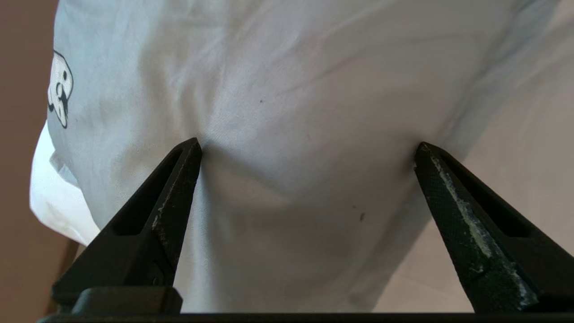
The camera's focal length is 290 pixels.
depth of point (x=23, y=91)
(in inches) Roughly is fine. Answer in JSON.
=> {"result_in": 40}
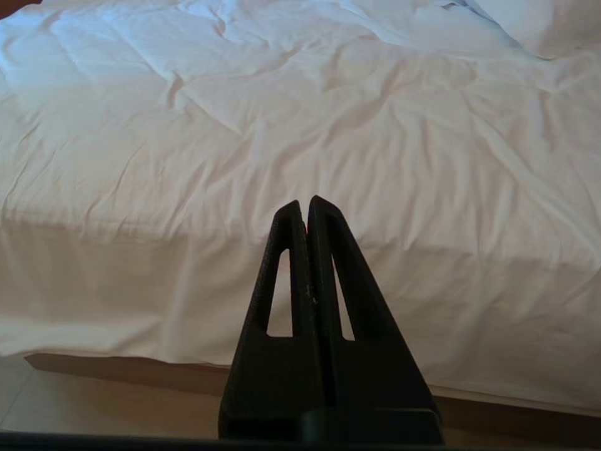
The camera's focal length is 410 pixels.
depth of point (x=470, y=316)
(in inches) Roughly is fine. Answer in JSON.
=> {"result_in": 17}
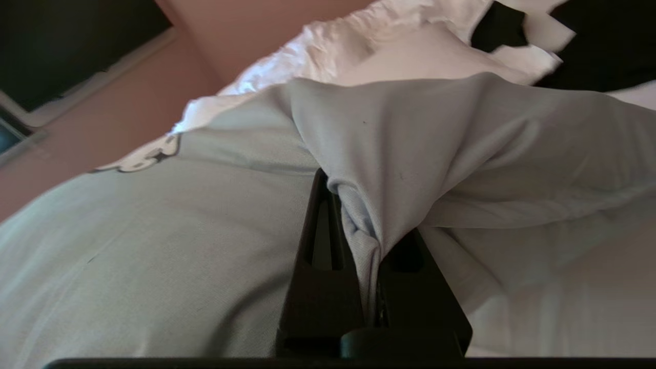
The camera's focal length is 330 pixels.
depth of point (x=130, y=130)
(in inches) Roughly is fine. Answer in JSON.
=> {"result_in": 93}
